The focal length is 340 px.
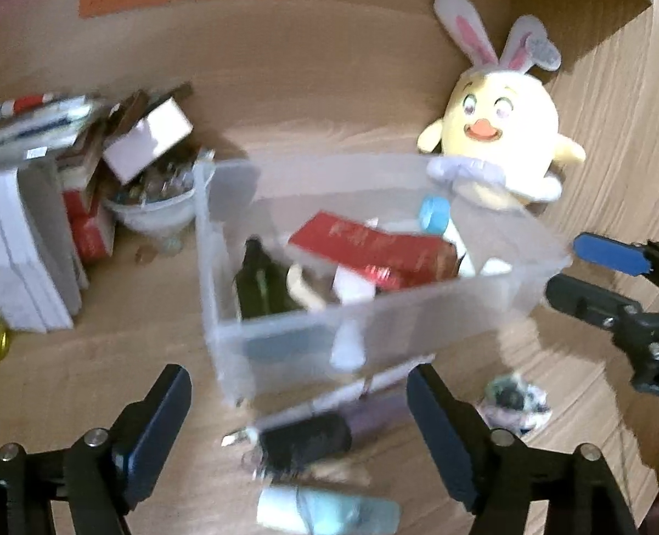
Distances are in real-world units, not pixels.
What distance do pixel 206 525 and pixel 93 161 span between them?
0.27 m

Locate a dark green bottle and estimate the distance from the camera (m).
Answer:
(258, 283), 0.204 m

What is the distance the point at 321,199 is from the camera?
29.6 cm

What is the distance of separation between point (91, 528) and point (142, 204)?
0.811 feet

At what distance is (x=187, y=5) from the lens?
0.720ft

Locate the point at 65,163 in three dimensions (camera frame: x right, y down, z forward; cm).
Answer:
(-18.7, -7.8, 17.8)

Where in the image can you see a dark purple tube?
[315, 433]

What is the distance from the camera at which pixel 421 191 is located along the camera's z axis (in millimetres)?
331

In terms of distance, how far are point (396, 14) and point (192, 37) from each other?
0.23 m

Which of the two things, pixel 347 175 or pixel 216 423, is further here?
pixel 347 175

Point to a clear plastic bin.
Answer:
(244,332)

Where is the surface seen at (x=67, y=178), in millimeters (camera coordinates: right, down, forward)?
(-188, -68, 184)

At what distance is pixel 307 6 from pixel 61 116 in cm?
25.2

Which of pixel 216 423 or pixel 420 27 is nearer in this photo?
pixel 216 423

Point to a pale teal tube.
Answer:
[332,513]

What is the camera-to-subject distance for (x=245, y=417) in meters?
0.18

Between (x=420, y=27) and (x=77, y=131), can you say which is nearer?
(x=77, y=131)

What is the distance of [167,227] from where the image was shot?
0.857 feet

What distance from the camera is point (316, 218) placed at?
0.29 m

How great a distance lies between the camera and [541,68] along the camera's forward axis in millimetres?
329

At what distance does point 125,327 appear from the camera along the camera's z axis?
211 mm

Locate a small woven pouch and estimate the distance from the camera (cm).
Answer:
[516,403], 18.0 cm
